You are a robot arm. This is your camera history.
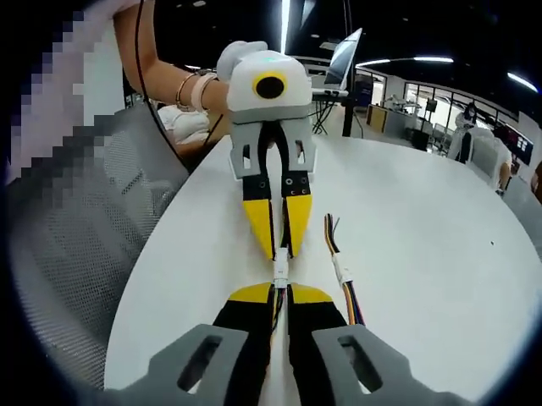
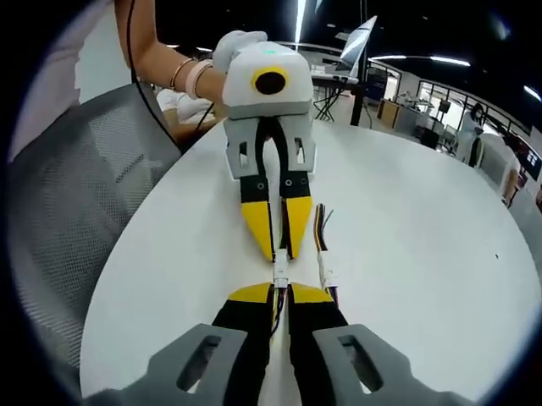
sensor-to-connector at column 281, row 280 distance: 13 centimeters
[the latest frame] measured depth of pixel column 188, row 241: 15 centimeters
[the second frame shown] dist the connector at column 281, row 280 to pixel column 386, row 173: 27 centimeters
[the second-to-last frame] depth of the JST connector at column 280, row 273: 13 centimeters
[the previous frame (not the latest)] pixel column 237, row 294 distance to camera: 9 centimeters
